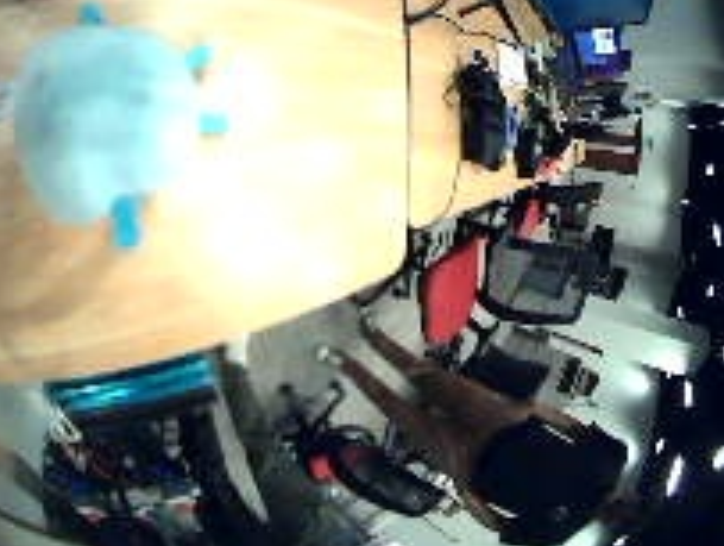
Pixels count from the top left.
Operator: Estimate depth: the spot at (561,144).
Robot: 28.6 inches
Operator: Tell me which of the spot at (226,322) and the spot at (411,208) is more distant from the lens.
Robot: the spot at (411,208)
Operator: Is the camera more than 12 inches away from the spot at (212,130)?
Robot: no
Operator: how far away is the spot at (440,69) from the camera in this shot
Robot: 14.7 inches
Operator: I want to know how far the spot at (436,358) is from the camera.
Robot: 99.7 inches
Operator: Roughly how far is the spot at (436,358) from the spot at (561,144) in the actual scene?
Robot: 85.0 inches
Operator: How far does the spot at (226,322) sit from the spot at (212,130)?
Robot: 7.7 inches
